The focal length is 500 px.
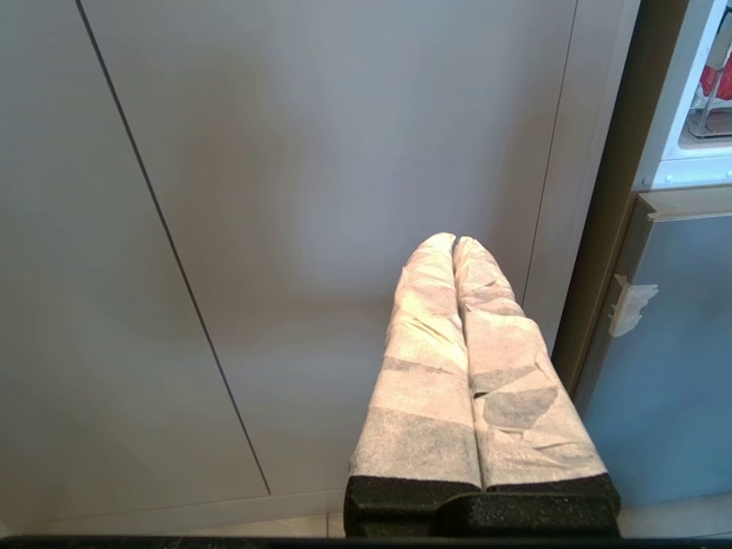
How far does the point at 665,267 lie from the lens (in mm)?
584

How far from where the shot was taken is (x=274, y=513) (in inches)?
42.17

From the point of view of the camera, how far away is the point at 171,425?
83.2cm

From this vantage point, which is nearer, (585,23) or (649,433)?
(585,23)

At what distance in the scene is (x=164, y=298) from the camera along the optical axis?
2.135 feet

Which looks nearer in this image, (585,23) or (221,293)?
(585,23)

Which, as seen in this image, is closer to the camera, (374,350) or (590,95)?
(590,95)

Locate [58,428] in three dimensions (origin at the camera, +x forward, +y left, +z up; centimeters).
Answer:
(79.9, 47.1, -23.7)

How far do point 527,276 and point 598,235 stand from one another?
11.0cm

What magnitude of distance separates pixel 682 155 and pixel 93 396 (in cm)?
86.4

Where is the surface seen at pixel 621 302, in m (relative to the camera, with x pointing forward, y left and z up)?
(0.628, -0.337, -0.037)

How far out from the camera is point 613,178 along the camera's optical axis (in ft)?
1.994

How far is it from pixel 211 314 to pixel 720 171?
673 mm

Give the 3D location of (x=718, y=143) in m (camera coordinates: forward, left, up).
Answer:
(0.563, -0.424, 0.158)

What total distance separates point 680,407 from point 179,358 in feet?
2.620

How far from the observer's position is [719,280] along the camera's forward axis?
0.602 meters

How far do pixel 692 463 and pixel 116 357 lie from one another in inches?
41.30

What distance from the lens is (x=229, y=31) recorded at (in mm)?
457

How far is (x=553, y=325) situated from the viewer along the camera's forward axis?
0.759m

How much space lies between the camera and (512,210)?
2.018ft

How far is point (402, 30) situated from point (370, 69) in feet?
0.153
